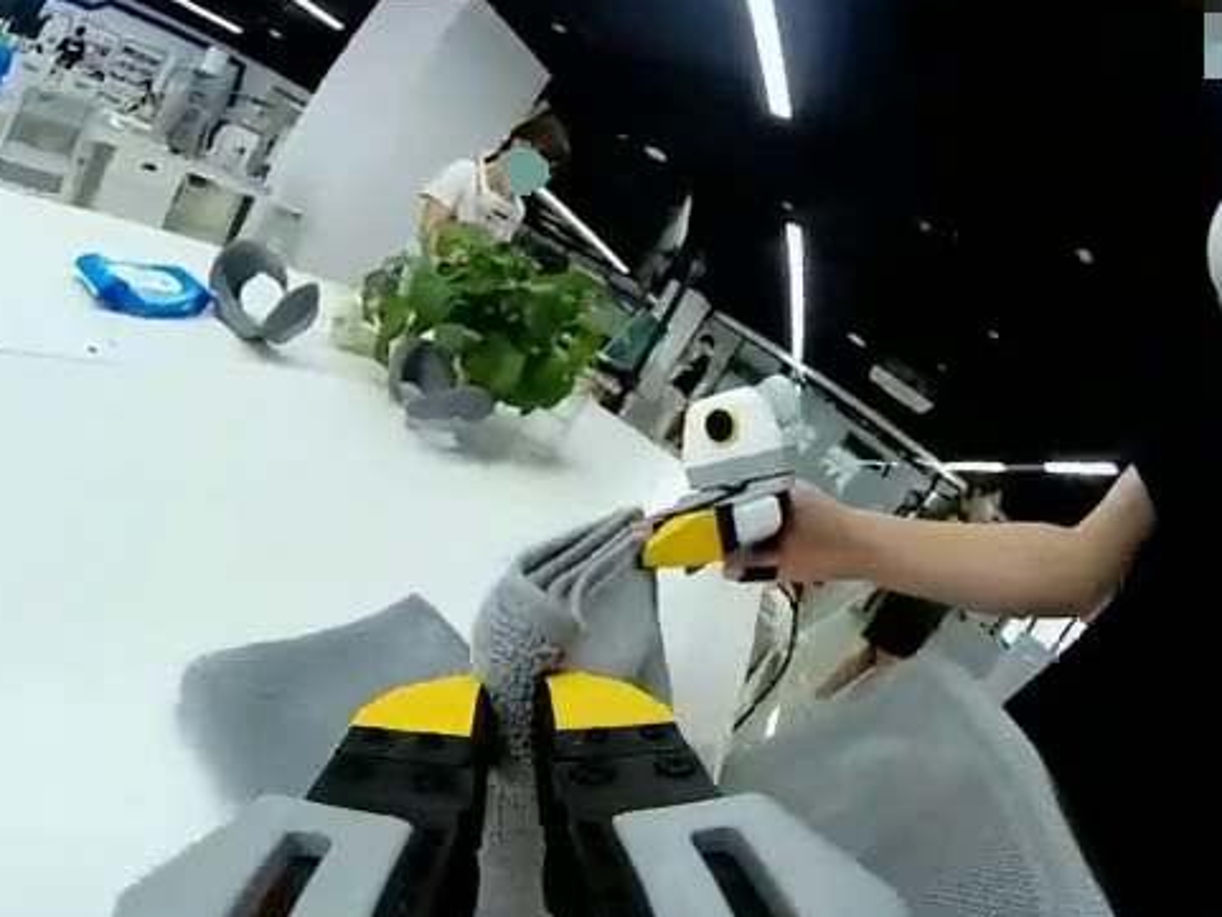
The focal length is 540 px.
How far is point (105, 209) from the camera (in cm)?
176.5
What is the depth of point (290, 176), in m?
3.190
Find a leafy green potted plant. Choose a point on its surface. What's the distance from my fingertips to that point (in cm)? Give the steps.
Where the fingertips would meet: pixel (522, 635), depth ≈ 12.4 cm
Leafy green potted plant: pixel (509, 318), depth ≈ 72.6 cm
Forward = object depth - fingertip depth = 72.6 - 12.4 = 60.2 cm
Right of the fingertips ≈ -3.0 cm
Down from the fingertips ≈ -19.9 cm
Straight-line distance = sqrt(forward^2 + right^2 + down^2) = sqrt(60.2^2 + (-3.0)^2 + (-19.9)^2) = 63.5 cm
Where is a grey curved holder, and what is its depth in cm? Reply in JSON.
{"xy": [242, 260], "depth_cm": 62.6}
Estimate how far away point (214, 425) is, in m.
0.399
